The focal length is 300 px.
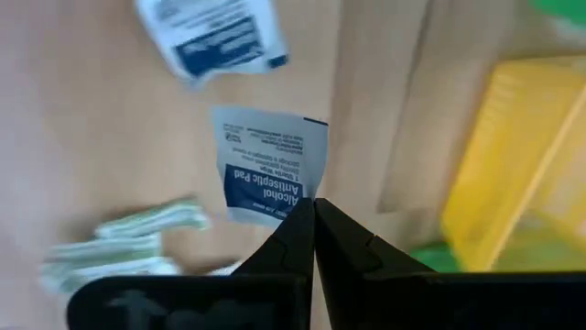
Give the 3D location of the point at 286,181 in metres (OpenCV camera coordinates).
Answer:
(-0.002, 0.005, 0.104)

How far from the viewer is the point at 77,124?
137 mm

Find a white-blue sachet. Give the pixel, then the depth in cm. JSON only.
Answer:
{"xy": [270, 165], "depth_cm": 10.3}

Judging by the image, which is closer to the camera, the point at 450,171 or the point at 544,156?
the point at 544,156

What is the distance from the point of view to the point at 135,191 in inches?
6.37

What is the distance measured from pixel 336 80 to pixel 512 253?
0.189 metres

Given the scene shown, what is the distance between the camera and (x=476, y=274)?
0.117 ft

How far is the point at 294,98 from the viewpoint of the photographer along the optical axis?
0.153 metres

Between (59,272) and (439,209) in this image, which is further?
(439,209)

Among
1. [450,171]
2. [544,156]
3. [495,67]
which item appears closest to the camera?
[544,156]

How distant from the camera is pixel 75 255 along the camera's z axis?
0.570ft

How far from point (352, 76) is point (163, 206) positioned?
12.7 centimetres

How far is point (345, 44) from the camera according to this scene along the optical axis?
0.144 m

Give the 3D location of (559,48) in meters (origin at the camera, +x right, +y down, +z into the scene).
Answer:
(0.155, -0.068, 0.171)

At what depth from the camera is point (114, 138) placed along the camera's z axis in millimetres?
144

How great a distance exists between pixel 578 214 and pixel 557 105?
146mm

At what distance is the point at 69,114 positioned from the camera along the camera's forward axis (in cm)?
13.4

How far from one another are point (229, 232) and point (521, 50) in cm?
20.3
